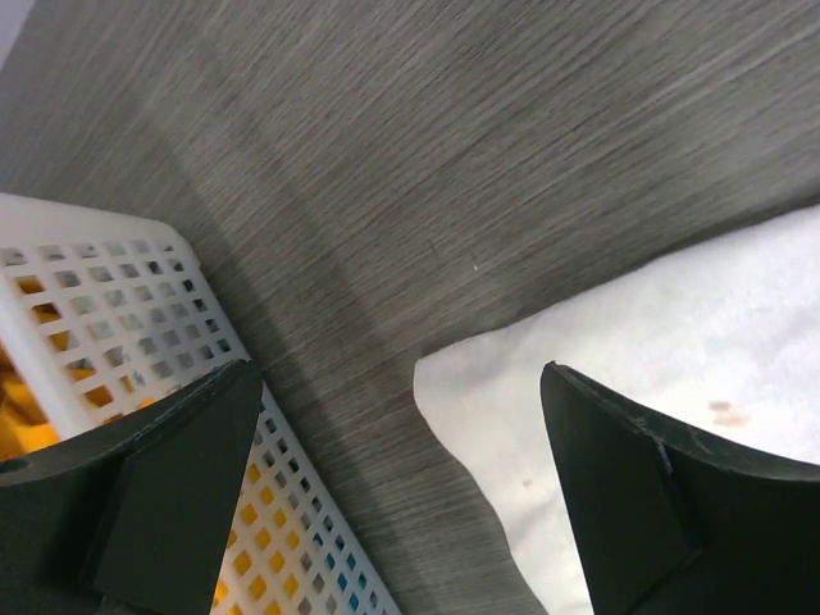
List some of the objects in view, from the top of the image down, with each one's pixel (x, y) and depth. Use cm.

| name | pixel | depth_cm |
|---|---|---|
| orange item | [30, 286] | 16.0 |
| white plastic basket | [103, 314] | 17.5 |
| white cloth | [720, 336] | 16.1 |
| orange item | [17, 392] | 20.2 |
| orange item | [100, 396] | 15.8 |
| orange item | [18, 437] | 19.2 |

